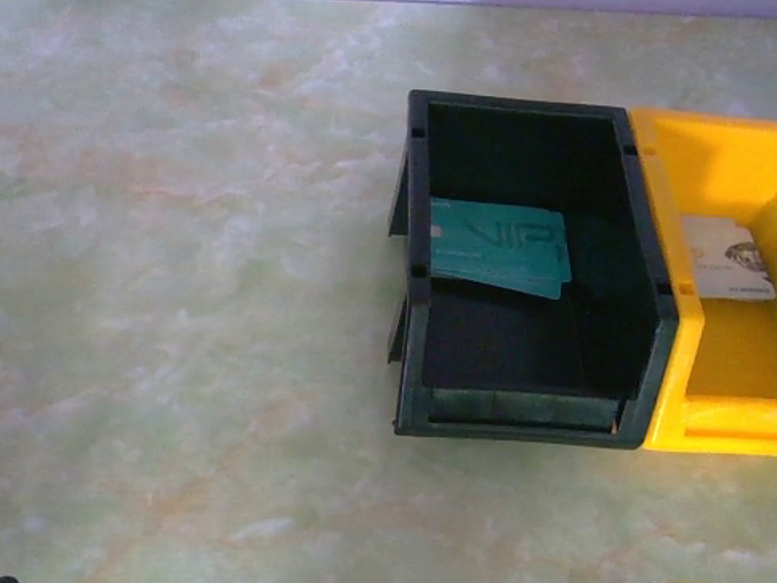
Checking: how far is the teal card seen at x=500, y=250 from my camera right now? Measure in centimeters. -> 37cm
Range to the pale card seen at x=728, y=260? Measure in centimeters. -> 38cm
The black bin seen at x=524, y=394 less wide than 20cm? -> yes
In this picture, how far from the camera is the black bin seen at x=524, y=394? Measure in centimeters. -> 29cm
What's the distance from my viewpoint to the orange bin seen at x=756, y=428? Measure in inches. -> 12in
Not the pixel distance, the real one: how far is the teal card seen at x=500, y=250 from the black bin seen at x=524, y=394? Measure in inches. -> 5in
